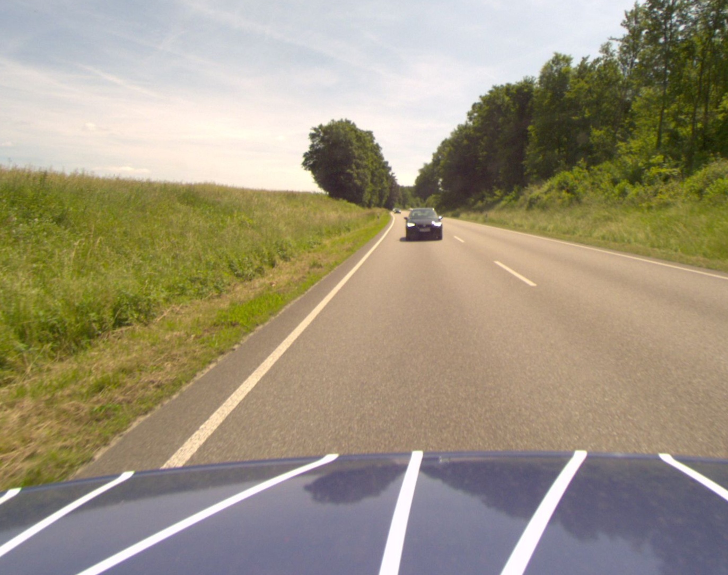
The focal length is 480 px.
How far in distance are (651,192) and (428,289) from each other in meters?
20.3

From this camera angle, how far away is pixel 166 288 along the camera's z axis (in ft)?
30.2

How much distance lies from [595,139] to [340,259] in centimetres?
4958

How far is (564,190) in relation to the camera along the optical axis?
41522 mm

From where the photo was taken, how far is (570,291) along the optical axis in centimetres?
891

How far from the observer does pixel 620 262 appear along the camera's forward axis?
12.8 metres

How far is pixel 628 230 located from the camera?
64.9 feet

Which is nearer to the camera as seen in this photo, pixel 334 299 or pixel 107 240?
pixel 334 299

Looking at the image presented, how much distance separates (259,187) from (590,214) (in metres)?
25.6

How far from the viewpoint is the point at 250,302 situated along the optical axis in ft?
31.1

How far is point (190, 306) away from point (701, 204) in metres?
20.5

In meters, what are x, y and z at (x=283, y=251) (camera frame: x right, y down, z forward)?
(-2.49, -1.23, 16.11)

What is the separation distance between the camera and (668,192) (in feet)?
74.7

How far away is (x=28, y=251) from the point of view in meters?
10.6

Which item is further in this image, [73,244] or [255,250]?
[255,250]

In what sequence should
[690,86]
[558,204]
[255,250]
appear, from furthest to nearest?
[558,204]
[690,86]
[255,250]

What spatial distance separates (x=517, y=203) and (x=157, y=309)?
49067 millimetres

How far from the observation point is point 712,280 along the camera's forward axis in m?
9.34

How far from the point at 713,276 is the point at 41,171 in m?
18.3

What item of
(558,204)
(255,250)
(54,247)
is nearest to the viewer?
(54,247)

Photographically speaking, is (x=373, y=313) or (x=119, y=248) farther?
(x=119, y=248)

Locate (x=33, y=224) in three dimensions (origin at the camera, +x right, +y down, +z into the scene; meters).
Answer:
(-7.57, -1.54, 12.12)

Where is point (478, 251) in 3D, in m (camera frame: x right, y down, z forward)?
(4.24, -1.28, 17.16)
